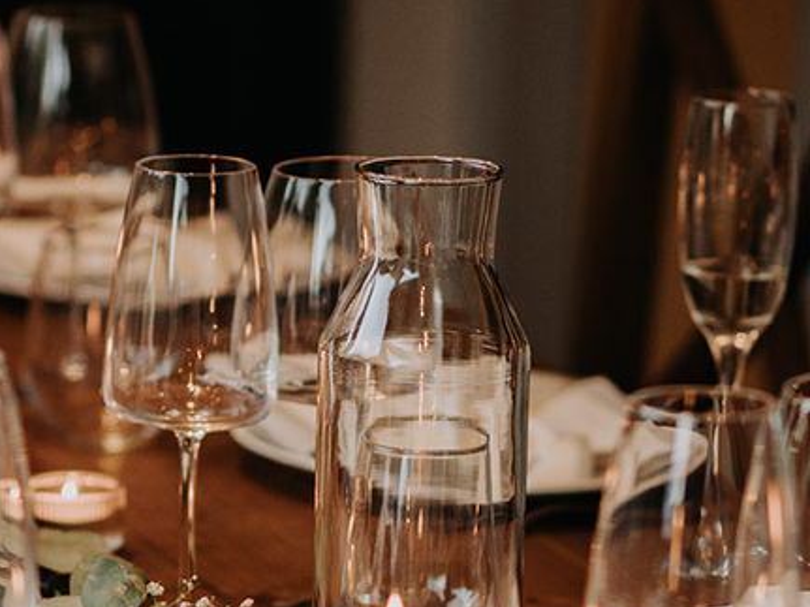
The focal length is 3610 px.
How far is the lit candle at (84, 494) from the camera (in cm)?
201.5
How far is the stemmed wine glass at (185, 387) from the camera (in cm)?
182.5
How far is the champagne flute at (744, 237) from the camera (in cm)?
217.8
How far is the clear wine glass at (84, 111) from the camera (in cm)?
239.9
